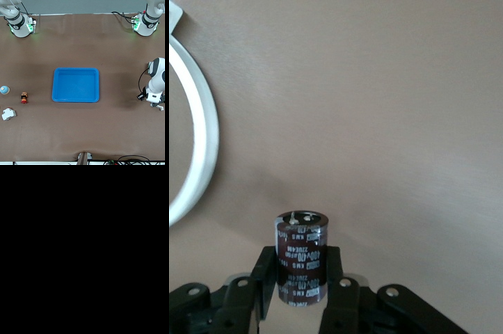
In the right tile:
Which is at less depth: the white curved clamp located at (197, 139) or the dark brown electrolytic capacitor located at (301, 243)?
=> The dark brown electrolytic capacitor
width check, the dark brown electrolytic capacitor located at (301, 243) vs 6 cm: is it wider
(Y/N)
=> N
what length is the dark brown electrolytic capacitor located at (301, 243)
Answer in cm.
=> Approx. 5.1 cm
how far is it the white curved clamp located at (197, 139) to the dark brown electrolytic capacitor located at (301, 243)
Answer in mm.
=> Approx. 92 mm
